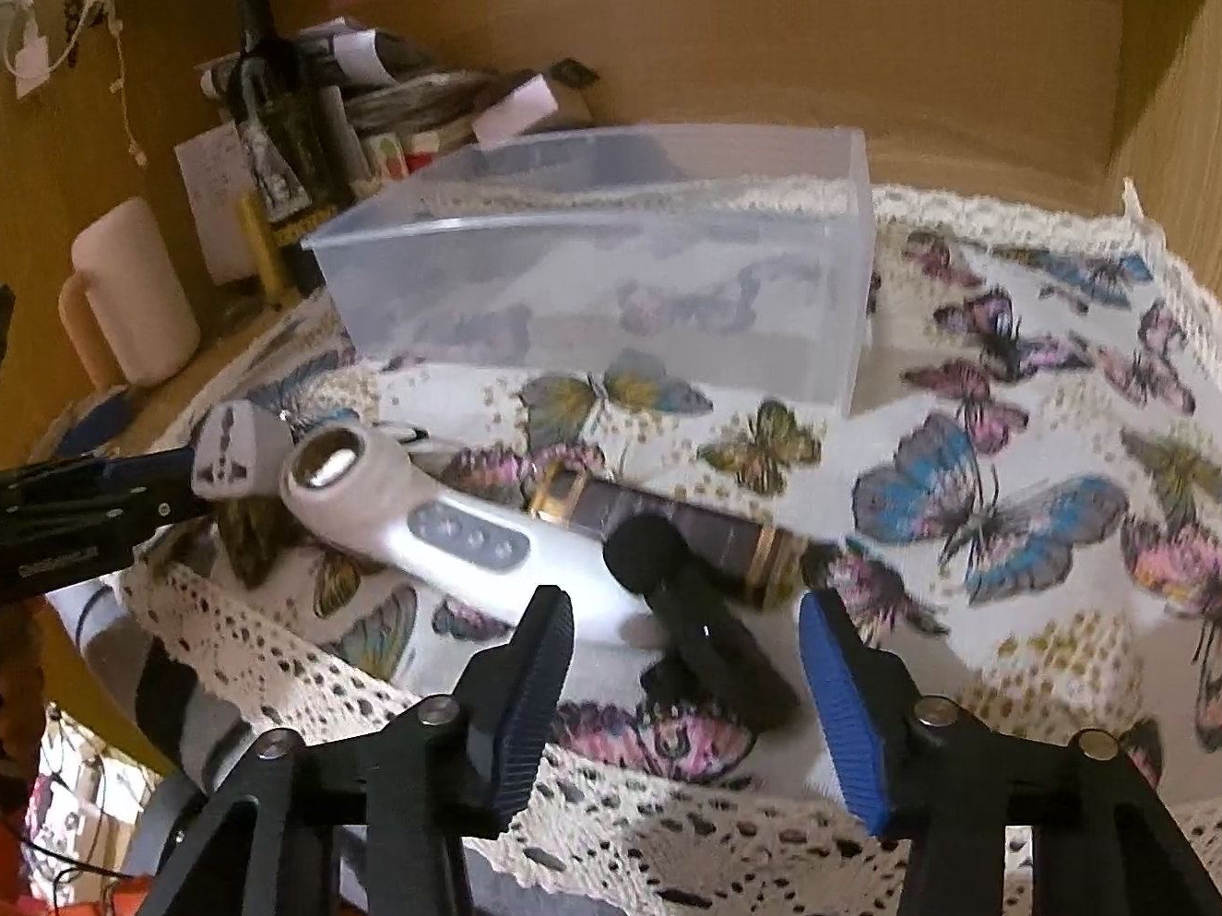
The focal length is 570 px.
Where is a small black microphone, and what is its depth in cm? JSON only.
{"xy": [648, 553], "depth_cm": 13.3}
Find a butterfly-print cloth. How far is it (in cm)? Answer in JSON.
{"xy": [1068, 499], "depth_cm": 15.3}
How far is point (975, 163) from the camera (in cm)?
36.4
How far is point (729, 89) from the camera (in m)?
0.378
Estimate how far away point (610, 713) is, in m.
0.133
